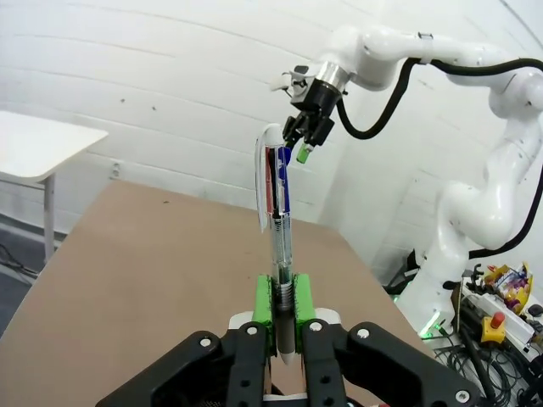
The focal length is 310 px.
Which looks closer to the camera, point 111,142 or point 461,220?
point 461,220

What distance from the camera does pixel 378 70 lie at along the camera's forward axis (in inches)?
22.52

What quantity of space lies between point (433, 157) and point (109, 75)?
1998mm

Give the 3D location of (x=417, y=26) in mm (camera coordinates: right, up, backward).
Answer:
(878, 1088, -1475)

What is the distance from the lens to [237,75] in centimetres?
143.5

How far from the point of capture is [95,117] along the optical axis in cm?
136.7

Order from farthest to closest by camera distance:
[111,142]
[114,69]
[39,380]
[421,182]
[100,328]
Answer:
[421,182], [111,142], [114,69], [100,328], [39,380]

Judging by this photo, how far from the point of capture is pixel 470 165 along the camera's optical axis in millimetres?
1930

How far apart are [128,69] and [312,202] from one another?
125.5 cm

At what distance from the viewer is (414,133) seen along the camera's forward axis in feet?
5.70

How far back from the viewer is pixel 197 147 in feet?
5.09

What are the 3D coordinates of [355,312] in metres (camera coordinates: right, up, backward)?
(0.143, -0.177, -0.484)

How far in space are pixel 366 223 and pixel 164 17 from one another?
1.69 metres

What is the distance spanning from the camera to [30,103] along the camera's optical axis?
4.043 feet

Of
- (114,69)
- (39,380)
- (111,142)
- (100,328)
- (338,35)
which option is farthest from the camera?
(111,142)

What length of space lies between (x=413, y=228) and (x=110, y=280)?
6.810ft

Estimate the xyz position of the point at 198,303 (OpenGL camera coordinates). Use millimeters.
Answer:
(-96, -129, -389)

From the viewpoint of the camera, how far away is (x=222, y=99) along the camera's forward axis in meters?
1.47

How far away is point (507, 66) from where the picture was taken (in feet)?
1.54

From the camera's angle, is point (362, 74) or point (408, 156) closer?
point (362, 74)

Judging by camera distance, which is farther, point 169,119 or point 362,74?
point 169,119

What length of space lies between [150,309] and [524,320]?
111.3 cm

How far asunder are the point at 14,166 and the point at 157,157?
1019mm
